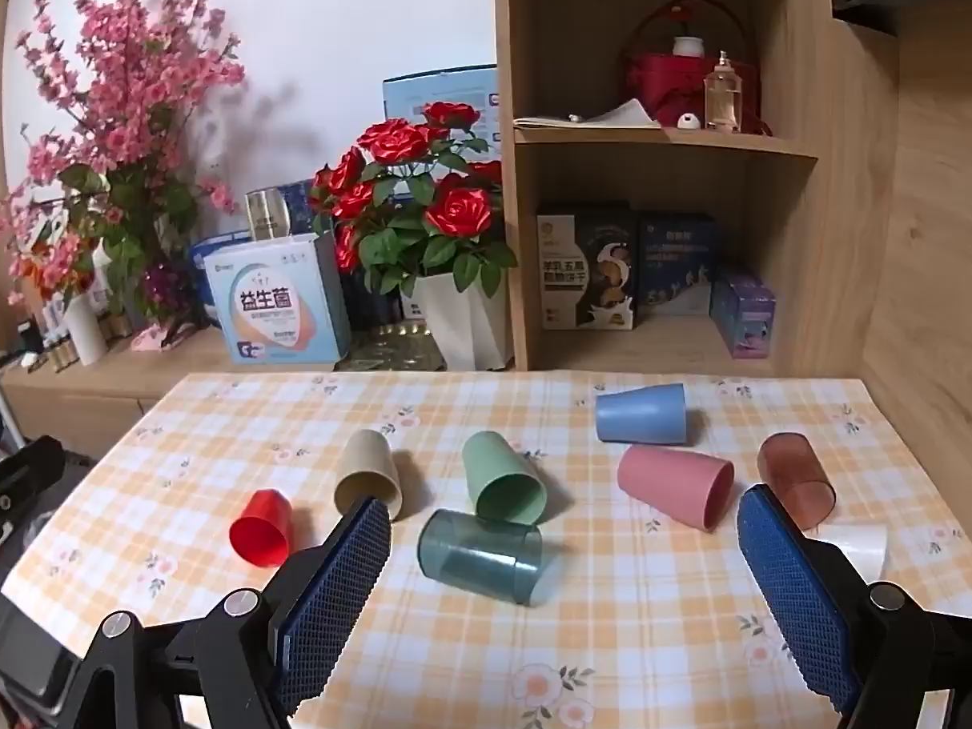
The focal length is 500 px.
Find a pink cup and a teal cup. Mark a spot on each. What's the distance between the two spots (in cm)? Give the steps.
Pink cup: pixel (685, 484), depth ≈ 44.6 cm
Teal cup: pixel (485, 557), depth ≈ 37.4 cm
Difference in the image plane ≈ 18.2 cm
Depth difference = 44.6 - 37.4 = 7.2 cm
Total distance = sqrt(difference in the image plane^2 + depth difference^2) = sqrt(18.2^2 + 7.2^2) = 19.6 cm
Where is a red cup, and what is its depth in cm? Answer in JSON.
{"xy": [263, 527], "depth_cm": 43.3}
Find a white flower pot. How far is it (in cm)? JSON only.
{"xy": [467, 326], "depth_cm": 73.5}
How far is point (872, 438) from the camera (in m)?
0.576
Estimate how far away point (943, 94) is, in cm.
39.6
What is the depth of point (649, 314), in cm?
98.5
